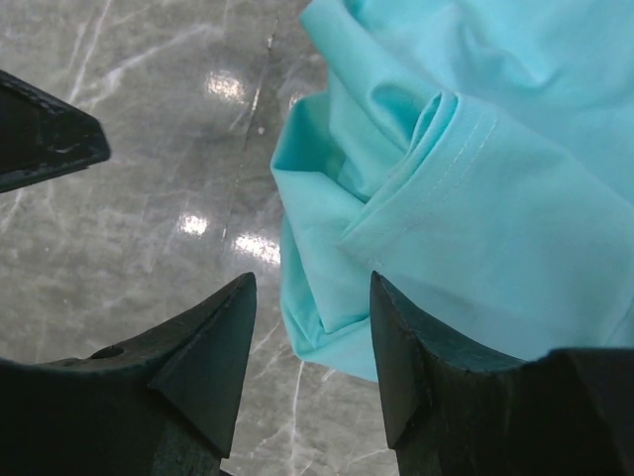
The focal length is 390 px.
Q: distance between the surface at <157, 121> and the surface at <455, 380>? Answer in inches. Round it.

11 inches

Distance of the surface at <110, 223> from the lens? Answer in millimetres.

295 millimetres

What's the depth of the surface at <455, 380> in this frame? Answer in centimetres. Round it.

5 centimetres

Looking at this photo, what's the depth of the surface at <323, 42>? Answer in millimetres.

164 millimetres

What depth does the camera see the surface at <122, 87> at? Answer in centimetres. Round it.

28 centimetres

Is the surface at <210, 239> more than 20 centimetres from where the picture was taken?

Yes

